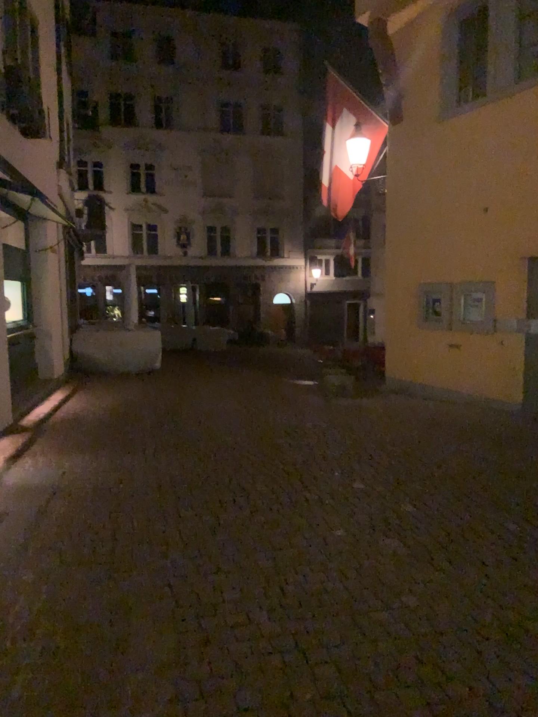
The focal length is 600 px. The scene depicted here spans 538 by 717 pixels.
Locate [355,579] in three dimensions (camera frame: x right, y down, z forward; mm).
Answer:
(466, 1214, 3156)

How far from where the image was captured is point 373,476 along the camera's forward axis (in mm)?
4957

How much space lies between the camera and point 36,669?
7.76 feet

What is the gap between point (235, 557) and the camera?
3.41 meters

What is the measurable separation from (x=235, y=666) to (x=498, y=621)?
4.07ft

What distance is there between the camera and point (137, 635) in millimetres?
2621

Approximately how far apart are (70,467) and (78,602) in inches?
88.9

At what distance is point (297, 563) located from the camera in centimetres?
335

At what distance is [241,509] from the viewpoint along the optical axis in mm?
4176

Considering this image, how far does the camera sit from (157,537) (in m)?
3.67

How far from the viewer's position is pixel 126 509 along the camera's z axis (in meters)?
4.12

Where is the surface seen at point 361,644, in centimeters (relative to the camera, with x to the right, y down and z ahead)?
(40, 127, 257)

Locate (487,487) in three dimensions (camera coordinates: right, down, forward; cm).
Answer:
(173, 108, 470)

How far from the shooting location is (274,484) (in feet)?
15.5

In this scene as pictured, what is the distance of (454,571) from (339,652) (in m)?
1.04
